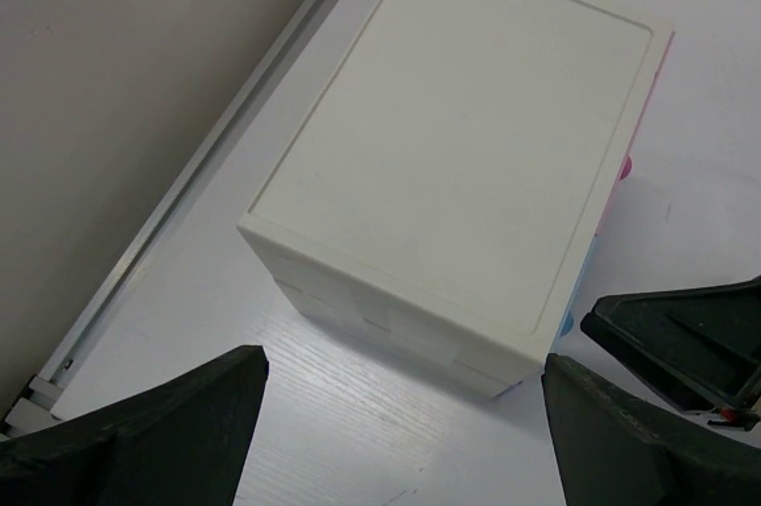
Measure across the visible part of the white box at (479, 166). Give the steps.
Real size ≈ 16.3 cm
Endpoints: (320, 96), (599, 220)
Apparent size = √((599 - 320)² + (220 - 96)²) = 305 px
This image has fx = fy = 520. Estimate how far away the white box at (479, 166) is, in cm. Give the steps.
Depth = focal length · real size / apparent size = 520 · 16.3 / 305 = 27.8 cm
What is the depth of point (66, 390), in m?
0.393
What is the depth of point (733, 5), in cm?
52.6
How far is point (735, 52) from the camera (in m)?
0.508
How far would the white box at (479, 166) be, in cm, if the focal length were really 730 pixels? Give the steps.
Depth = focal length · real size / apparent size = 730 · 16.3 / 305 = 39.0 cm
